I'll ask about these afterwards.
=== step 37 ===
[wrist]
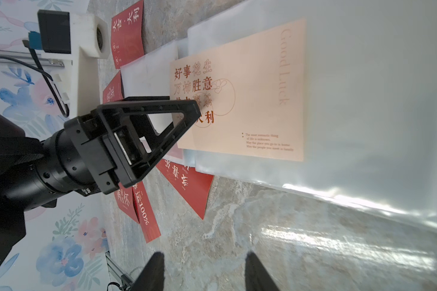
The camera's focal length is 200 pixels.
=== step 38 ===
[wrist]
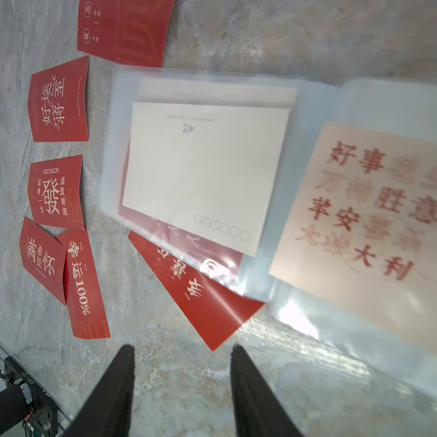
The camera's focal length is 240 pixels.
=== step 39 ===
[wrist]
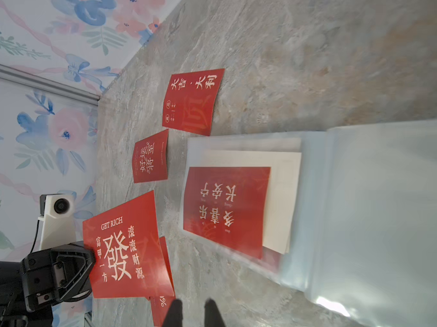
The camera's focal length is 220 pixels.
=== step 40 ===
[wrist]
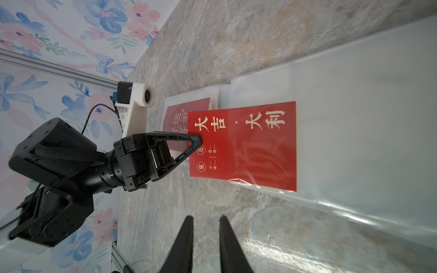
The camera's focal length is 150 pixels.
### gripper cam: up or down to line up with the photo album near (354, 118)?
up

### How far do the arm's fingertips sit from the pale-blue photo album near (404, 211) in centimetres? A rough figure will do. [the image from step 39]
16 cm

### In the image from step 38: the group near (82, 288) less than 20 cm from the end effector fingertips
no

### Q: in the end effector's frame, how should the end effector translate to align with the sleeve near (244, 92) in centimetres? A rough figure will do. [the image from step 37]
right by 3 cm, then up by 5 cm

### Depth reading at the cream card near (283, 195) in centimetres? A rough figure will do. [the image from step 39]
22 cm

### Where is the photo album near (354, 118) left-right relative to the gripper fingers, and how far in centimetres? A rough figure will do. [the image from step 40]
right by 13 cm

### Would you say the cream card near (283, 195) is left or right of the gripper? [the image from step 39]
right

